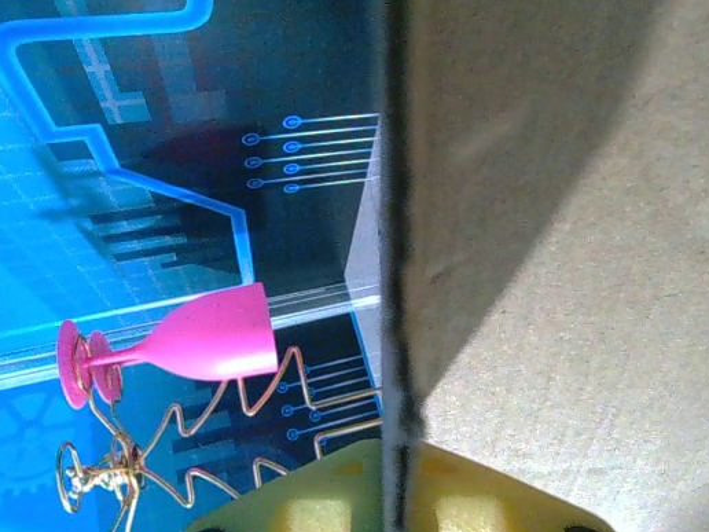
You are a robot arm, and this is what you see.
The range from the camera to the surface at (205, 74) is 43 cm.
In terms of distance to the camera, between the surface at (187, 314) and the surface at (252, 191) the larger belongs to the surface at (252, 191).
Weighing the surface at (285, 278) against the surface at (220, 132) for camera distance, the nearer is the surface at (220, 132).
